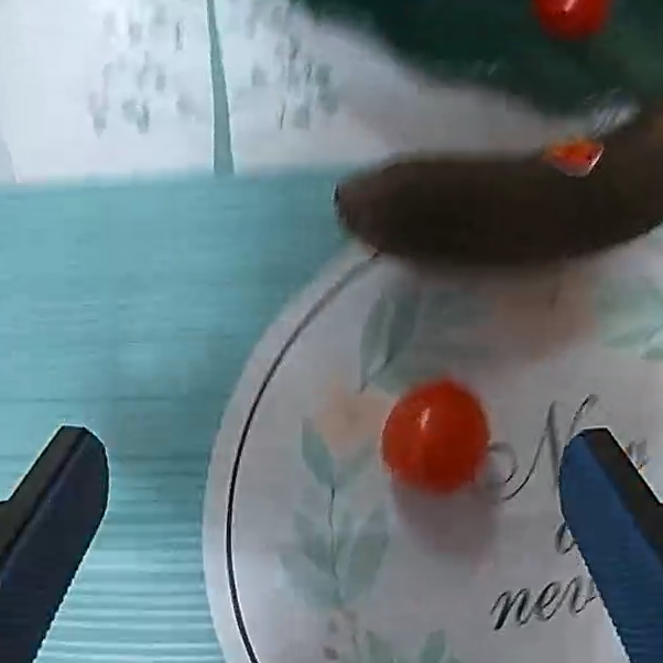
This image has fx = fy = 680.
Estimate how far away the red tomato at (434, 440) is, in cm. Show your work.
Real size: about 2.8 cm
Edges: (416, 487), (457, 383)
Apparent size = sqrt((457 - 416)^2 + (487 - 383)^2) = 112 px
Depth = focal length * real size / apparent size = 680 * 2.8 / 112 = 17.0 cm
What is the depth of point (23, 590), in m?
0.077
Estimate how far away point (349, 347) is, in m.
0.191
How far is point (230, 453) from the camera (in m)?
0.177
